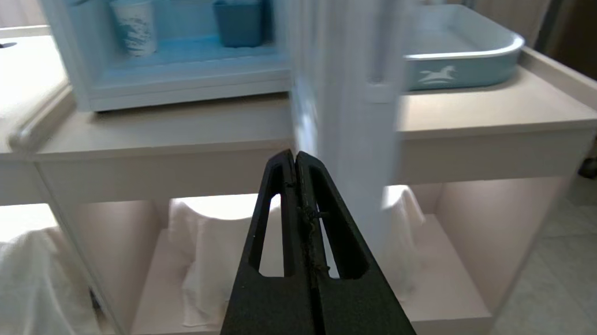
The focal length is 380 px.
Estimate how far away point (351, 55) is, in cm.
20.0
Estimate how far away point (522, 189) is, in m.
0.70
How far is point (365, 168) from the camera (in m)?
0.24
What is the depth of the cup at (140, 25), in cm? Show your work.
Actual size ~ 6.3 cm
Opposite edges: (118, 29), (154, 24)
Size in the image = sqrt((154 - 118)**2 + (29 - 24)**2) = 36 px
Distance from the camera = focal length * actual size / size in the image = 380 * 6.3 / 36 = 66.5 cm
